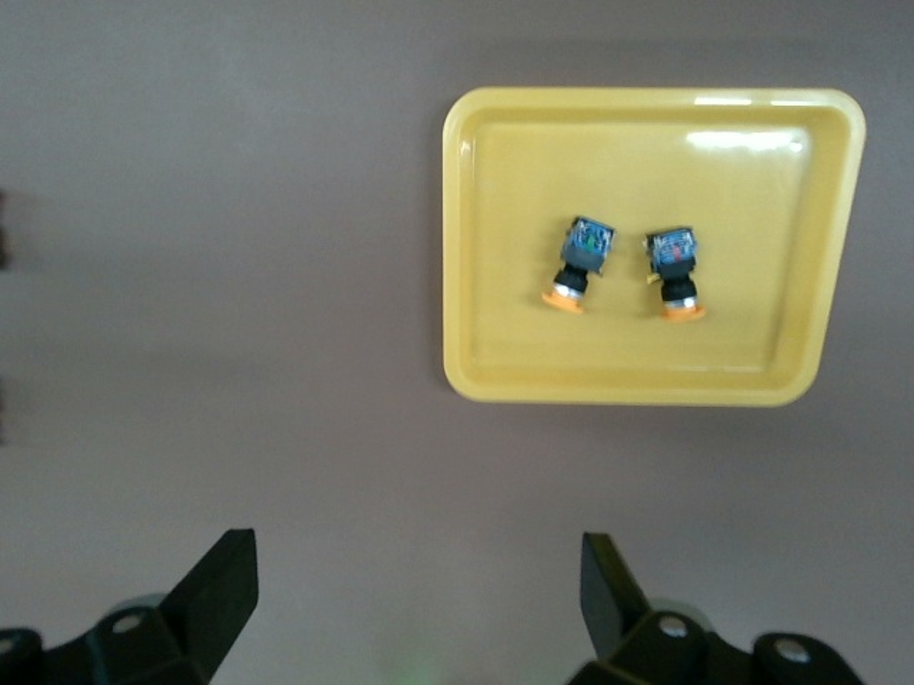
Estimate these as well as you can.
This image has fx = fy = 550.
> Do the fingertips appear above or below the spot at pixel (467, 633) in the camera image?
above
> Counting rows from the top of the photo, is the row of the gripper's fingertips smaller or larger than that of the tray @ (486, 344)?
larger
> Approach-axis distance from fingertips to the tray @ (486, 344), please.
360 mm
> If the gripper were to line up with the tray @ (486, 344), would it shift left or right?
right
